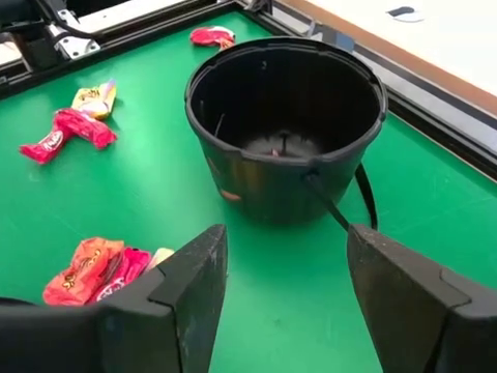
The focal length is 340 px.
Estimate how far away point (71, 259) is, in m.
0.332
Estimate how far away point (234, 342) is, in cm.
29.6
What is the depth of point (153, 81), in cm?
53.9
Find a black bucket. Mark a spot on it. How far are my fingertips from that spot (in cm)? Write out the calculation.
Where the fingertips would meet: pixel (288, 241), depth ≈ 10.9 cm
Black bucket: pixel (285, 96), depth ≈ 39.2 cm
Ahead = object depth − fingertip depth = 39.2 − 10.9 = 28.3 cm
Right of the fingertips ≈ 2.4 cm
Down from the fingertips ≈ -12.0 cm
Distance = √(ahead² + right² + down²) = √(28.3² + 2.4² + (-12.0)²) = 30.8 cm
